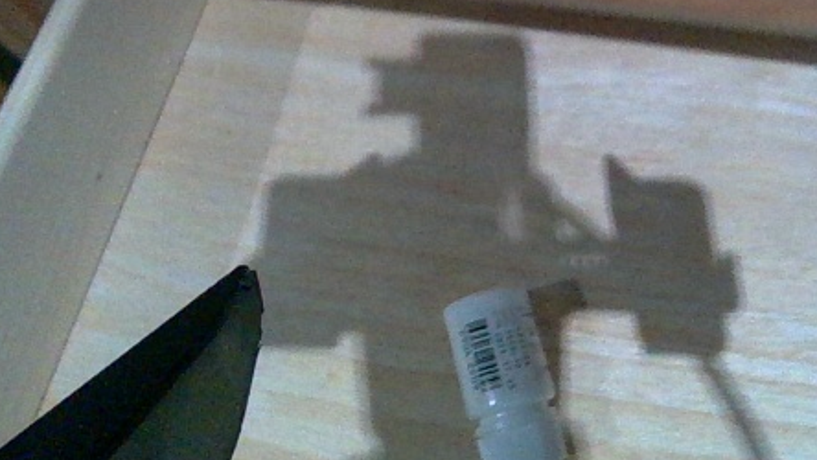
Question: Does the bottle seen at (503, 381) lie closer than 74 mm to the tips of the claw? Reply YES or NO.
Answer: NO

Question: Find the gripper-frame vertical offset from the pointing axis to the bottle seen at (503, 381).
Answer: 115 mm down

